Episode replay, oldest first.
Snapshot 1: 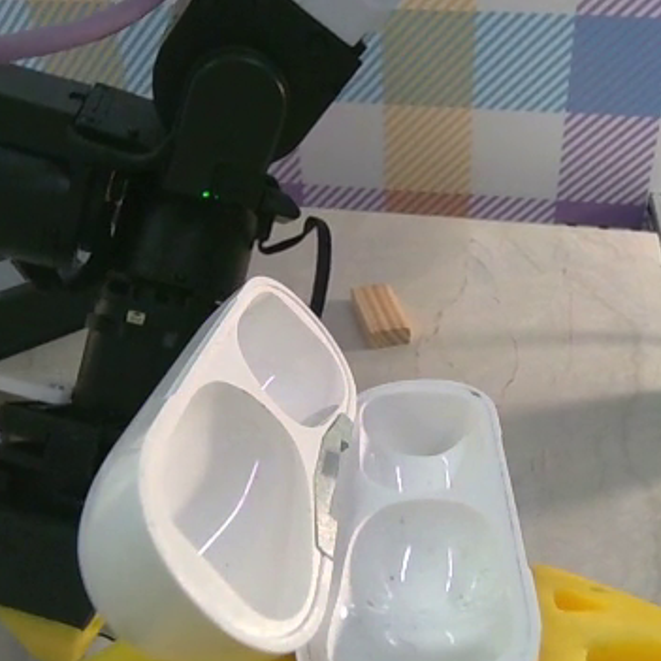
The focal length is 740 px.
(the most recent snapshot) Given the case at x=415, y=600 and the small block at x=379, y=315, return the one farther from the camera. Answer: The small block.
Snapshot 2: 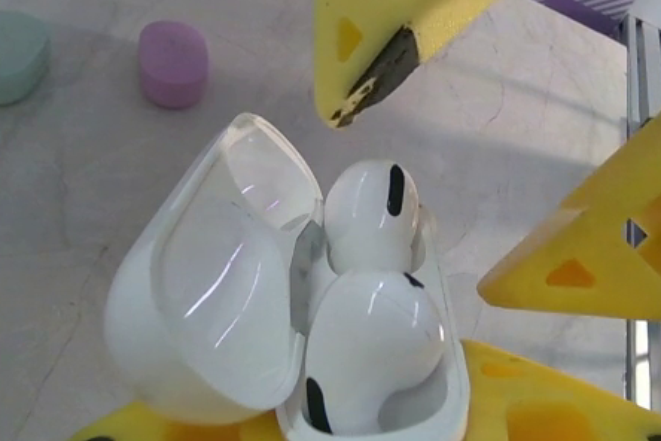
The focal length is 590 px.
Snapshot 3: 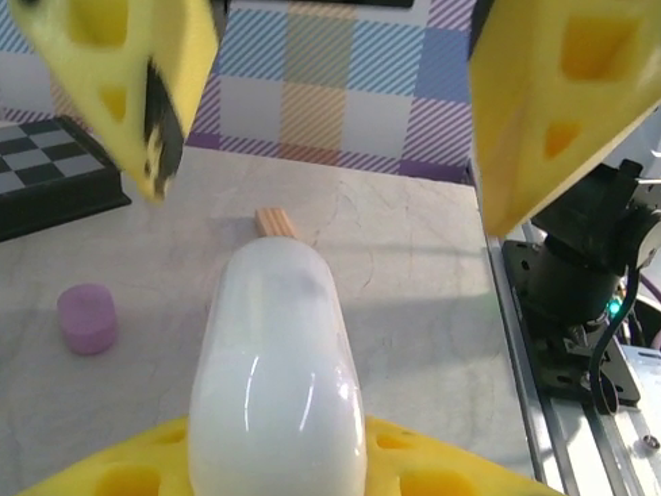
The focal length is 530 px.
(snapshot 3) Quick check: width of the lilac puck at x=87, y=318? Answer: 3.9 centimetres.
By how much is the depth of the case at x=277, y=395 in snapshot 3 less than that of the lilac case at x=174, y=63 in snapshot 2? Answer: 29.0 centimetres.
